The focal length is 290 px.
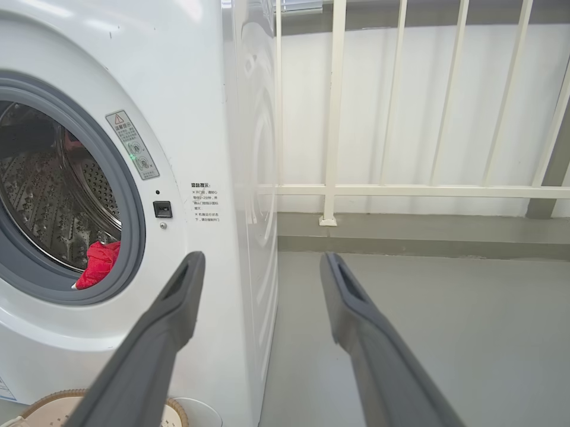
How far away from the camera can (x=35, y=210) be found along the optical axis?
1.982 ft

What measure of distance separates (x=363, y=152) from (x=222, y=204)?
3.671 ft

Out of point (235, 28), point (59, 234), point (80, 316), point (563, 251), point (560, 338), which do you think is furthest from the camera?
point (563, 251)

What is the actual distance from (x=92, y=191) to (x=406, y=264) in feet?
3.58

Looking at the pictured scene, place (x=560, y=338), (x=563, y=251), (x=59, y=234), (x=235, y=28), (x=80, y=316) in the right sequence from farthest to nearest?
1. (x=563, y=251)
2. (x=560, y=338)
3. (x=59, y=234)
4. (x=80, y=316)
5. (x=235, y=28)

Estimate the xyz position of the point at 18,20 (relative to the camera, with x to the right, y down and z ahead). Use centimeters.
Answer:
(-27.6, -20.3, 27.6)

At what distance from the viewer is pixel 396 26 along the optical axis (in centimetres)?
117.4

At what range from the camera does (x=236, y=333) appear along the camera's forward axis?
1.268 ft

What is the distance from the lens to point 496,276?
1052 millimetres

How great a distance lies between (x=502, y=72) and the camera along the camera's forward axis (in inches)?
45.29

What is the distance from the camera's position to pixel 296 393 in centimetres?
60.8

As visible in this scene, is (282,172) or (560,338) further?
(282,172)

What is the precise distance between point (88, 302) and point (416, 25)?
53.87 inches

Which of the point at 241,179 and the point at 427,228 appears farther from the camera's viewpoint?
the point at 427,228

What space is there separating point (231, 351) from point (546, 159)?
1320 mm

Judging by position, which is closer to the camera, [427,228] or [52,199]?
[52,199]

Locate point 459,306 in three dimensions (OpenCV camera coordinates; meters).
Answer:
(0.522, 0.280, 0.903)

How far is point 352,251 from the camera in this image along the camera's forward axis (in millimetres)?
1220

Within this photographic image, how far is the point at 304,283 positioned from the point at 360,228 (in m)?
0.41

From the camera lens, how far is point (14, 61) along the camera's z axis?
297 millimetres

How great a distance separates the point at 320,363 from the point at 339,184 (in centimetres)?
87.3

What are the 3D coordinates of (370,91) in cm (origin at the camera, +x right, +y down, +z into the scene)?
(33.7, -49.3, 125.4)

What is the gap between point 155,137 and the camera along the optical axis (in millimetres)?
301
